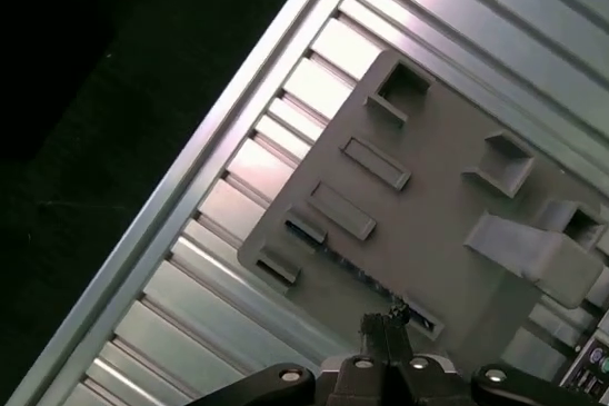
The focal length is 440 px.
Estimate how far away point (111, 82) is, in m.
1.144
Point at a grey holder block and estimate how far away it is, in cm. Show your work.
Location: (547, 258)
Opposite edges: (521, 277), (549, 231)
Span in pixels = √((549 − 521)² + (277 − 231)²) = 54 px
Physical span ≈ 2.7 cm
Distance from the camera = focal length × physical span ÷ span in pixels = 440 × 2.7 ÷ 54 = 22.0 cm
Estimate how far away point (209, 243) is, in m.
0.354
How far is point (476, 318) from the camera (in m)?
0.349
